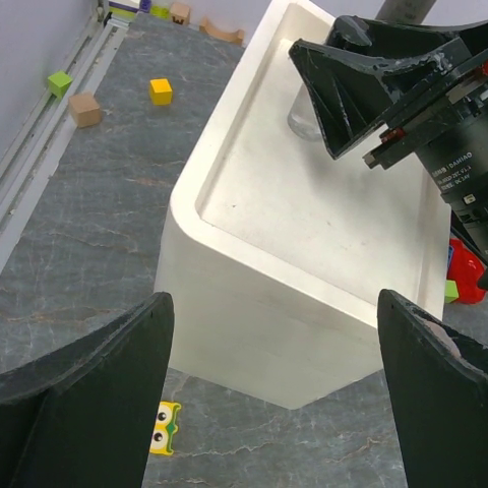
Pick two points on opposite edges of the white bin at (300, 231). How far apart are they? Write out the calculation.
Real span ≈ 19.5 cm
Edges: (190, 158), (443, 290)
Span in the image = √((443 - 190)² + (290 - 158)²) = 285 px
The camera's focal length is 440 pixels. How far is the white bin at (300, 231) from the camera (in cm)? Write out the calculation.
Distance from the camera = focal length × real span / span in the image = 440 × 19.5 / 285 = 30.1 cm
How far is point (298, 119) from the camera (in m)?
0.34
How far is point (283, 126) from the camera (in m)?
0.35
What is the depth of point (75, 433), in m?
0.08
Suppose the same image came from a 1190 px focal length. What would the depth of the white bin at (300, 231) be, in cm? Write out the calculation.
Distance from the camera = focal length × real span / span in the image = 1190 × 19.5 / 285 = 81.4 cm
